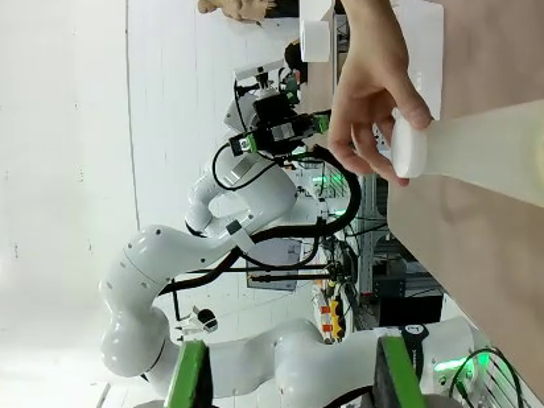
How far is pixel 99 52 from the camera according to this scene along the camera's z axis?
379.2 cm

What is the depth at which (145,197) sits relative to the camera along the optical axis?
416.5cm

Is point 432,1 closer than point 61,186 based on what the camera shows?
Yes

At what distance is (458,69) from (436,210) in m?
0.234

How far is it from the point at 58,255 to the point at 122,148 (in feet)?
3.835

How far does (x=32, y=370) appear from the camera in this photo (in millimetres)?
3260

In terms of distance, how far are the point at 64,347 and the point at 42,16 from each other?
9.330ft

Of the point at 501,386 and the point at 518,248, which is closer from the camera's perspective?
the point at 518,248

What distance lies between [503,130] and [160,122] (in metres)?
3.877

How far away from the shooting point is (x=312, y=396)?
0.777 metres

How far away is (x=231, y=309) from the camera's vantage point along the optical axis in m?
3.780

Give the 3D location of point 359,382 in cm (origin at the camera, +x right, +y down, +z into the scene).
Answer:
(16.4, 33.1, 83.6)

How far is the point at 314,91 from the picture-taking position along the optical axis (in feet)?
6.690

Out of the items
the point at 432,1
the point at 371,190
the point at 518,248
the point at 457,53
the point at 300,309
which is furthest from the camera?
the point at 300,309

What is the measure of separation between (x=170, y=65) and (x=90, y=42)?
0.740m

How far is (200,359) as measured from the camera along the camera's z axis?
0.423 feet

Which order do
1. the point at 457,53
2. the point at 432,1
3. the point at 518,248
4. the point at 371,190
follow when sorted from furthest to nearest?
the point at 371,190 → the point at 432,1 → the point at 457,53 → the point at 518,248

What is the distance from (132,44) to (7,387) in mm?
2960

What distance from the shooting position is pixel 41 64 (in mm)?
3725

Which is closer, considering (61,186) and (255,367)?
(255,367)

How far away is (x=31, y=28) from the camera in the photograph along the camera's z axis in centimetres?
363.0

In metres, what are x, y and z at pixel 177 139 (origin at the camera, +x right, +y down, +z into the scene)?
(-0.824, -0.571, 4.104)

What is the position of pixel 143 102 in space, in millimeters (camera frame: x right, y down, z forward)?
(-1107, -885, 3963)
